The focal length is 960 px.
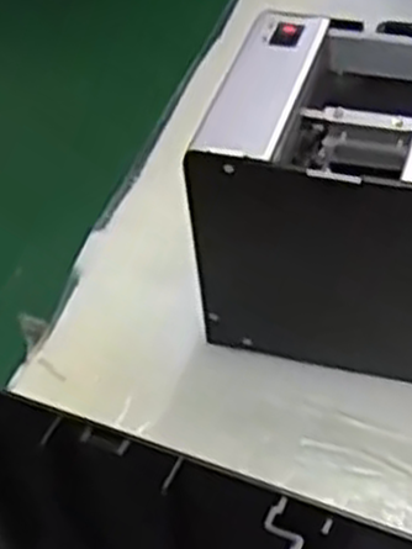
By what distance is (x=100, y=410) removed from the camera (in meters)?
0.520

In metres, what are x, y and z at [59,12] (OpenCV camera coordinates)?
(-0.169, -0.304, 1.132)

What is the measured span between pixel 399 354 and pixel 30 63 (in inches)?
34.67

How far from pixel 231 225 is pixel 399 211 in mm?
85

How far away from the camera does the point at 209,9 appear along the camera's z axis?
1.062 metres

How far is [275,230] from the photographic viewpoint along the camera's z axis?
46.2 centimetres

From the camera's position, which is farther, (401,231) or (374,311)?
(374,311)

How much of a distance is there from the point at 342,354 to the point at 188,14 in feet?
2.157

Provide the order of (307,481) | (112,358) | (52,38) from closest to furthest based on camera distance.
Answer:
(307,481), (112,358), (52,38)

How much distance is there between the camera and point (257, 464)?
481mm

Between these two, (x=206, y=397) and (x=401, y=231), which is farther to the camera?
(x=206, y=397)

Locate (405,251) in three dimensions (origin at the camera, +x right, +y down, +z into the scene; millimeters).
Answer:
(94, -11, 445)

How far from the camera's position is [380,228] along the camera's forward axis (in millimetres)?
440

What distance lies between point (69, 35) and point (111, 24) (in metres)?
0.071

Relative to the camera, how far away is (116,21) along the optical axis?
1121 millimetres

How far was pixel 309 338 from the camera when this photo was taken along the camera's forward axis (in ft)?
1.686

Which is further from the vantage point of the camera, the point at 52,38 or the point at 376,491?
the point at 52,38

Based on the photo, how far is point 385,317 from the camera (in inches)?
18.97

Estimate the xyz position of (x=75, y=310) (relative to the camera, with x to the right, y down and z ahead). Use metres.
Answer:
(-0.076, 0.021, 0.564)

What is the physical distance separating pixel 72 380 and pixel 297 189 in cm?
18.0

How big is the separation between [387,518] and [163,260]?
222 mm

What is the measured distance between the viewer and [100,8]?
110.5 cm

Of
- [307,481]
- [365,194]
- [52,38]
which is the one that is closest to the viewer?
[365,194]
